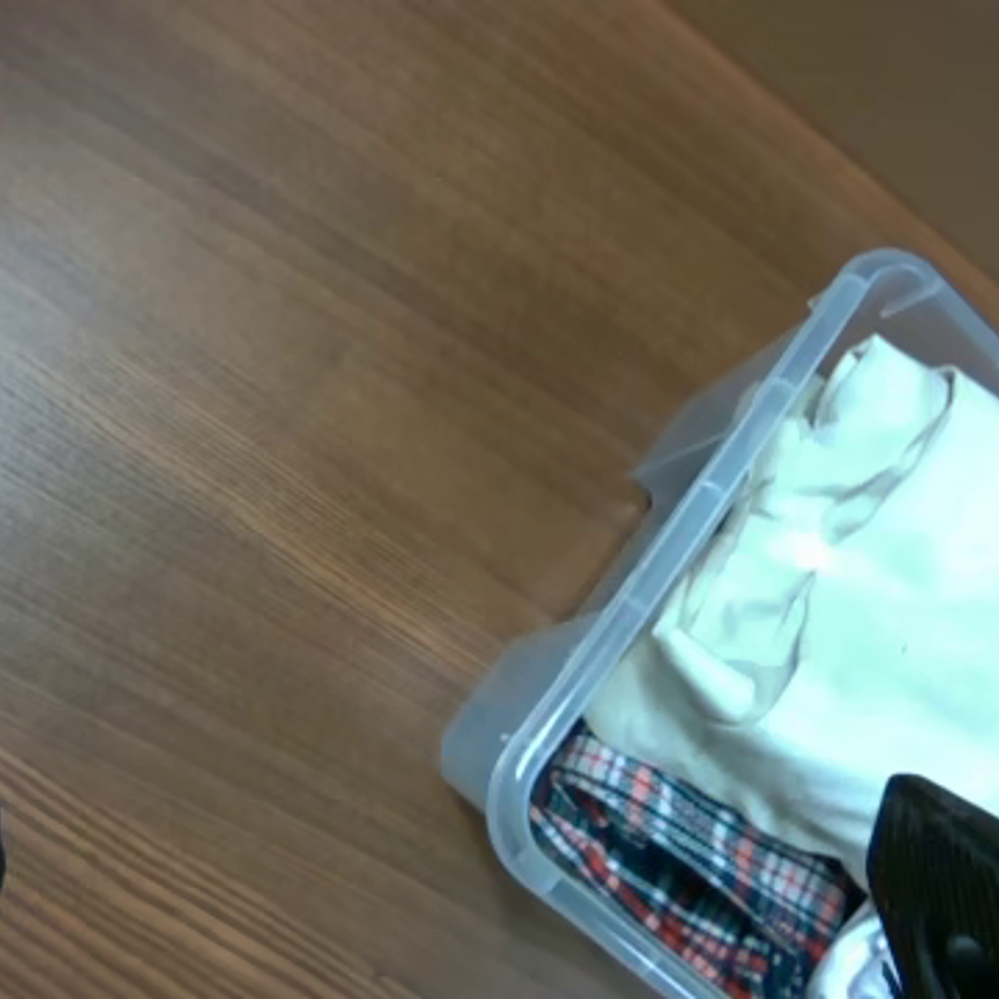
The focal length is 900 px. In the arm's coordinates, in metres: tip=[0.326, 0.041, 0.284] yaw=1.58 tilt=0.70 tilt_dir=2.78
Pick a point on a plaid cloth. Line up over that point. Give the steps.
Plaid cloth: pixel (739, 900)
Where the gripper would land: (234, 709)
Gap right in the image ≈ 0.192 m
Gap up in the image ≈ -0.073 m
Image right, in the arm's axes = (cos(yaw), sin(yaw)) = (cos(1.58), sin(1.58)) = (-0.009, 1.000)
Image up, in the arm's axes = (-sin(yaw), cos(yaw)) = (-1.000, -0.009)
Move = gap right × image right + gap up × image up = 0.192 × (-0.009, 1.000) + (-0.073) × (-1.000, -0.009) = (0.071, 0.193) m
Target = tip + move = (0.326, 0.041) + (0.071, 0.193) = (0.397, 0.234) m
Length of the move = √(0.071² + 0.193²) = 0.206 m
Lined up before moving (within 0.02 m)? 0.206 ≥ 0.02, so no
